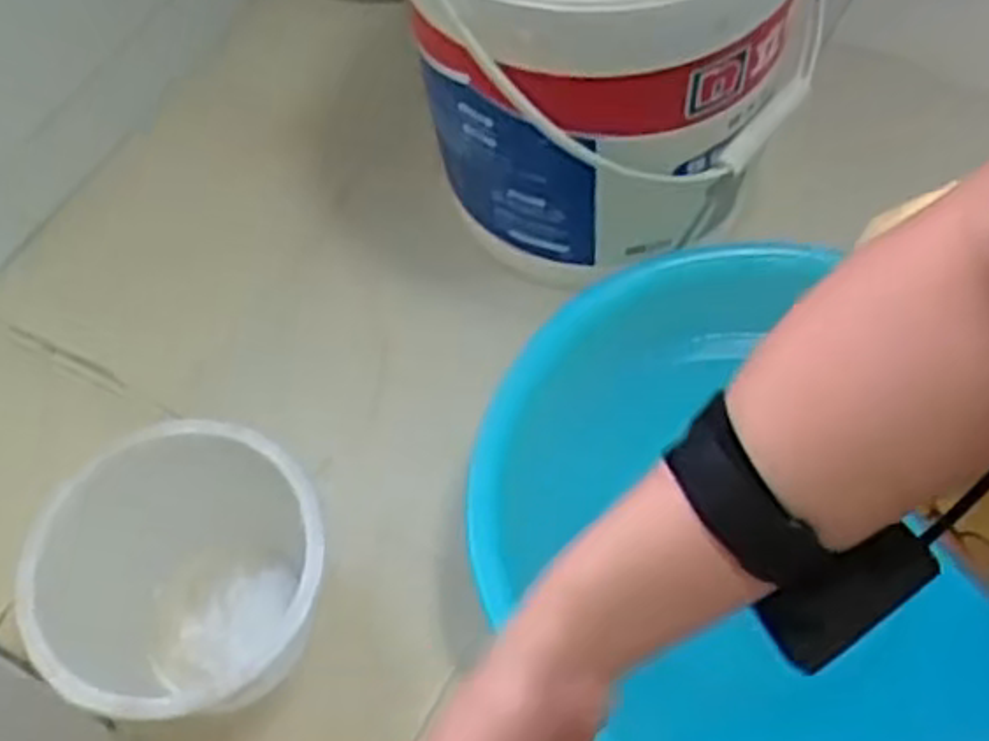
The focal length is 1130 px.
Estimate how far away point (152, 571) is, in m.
0.672
